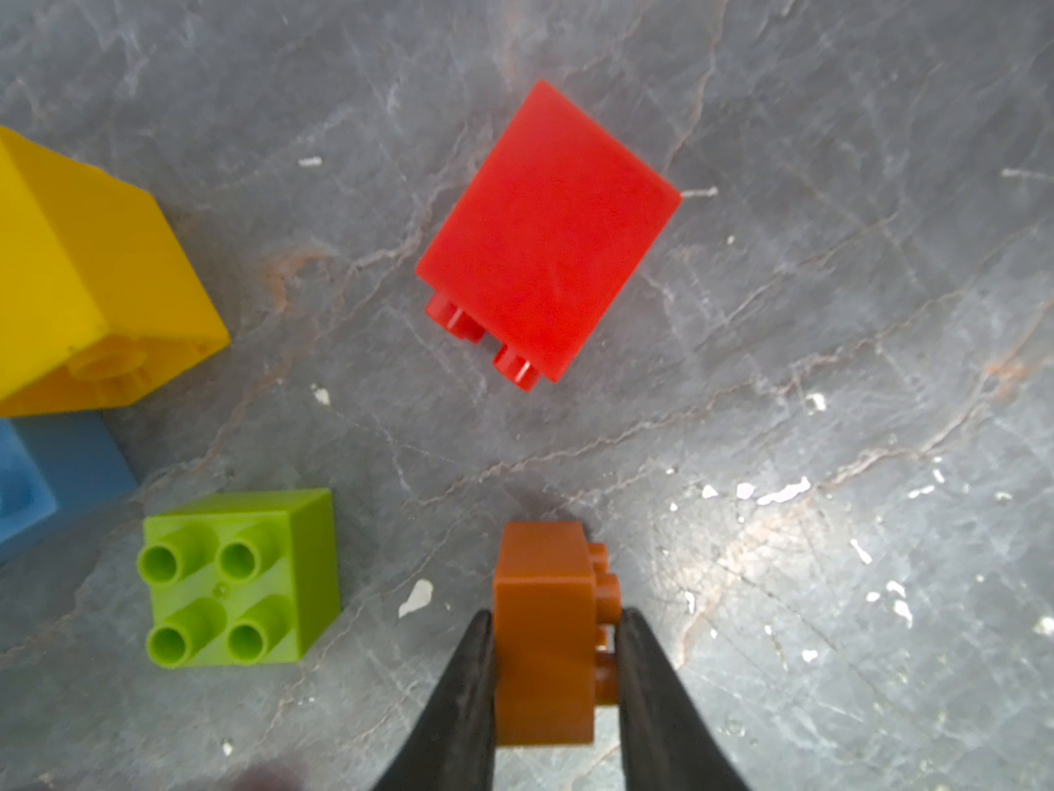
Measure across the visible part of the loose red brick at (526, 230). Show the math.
True size ≈ 3.2 cm
Endpoints: (467, 189), (618, 294)
Size in the image = √((618 − 467)² + (294 − 189)²) = 184 px
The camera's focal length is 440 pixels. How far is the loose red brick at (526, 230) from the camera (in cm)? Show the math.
Distance = focal length × true size ÷ size in the image = 440 × 3.2 ÷ 184 = 7.7 cm
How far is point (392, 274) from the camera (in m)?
0.109
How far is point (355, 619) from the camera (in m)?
0.115
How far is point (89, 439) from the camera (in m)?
0.106
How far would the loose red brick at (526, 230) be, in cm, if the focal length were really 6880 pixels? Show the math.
Distance = focal length × true size ÷ size in the image = 6880 × 3.2 ÷ 184 = 119.7 cm
